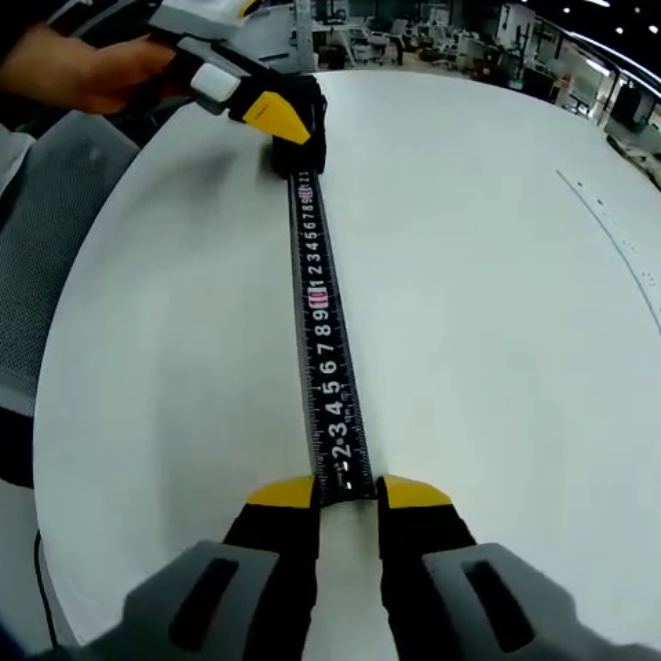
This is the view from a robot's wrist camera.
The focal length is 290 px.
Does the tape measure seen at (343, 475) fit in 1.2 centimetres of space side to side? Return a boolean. False
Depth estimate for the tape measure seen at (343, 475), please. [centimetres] Around 11.3 centimetres.
